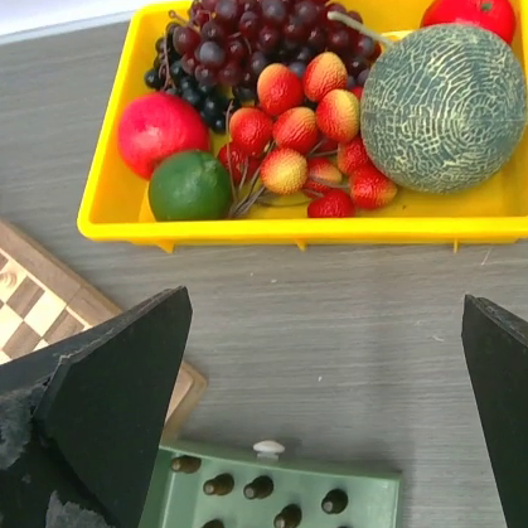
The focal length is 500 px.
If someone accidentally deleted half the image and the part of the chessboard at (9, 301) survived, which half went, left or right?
right

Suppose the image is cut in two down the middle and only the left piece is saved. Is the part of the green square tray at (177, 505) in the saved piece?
yes

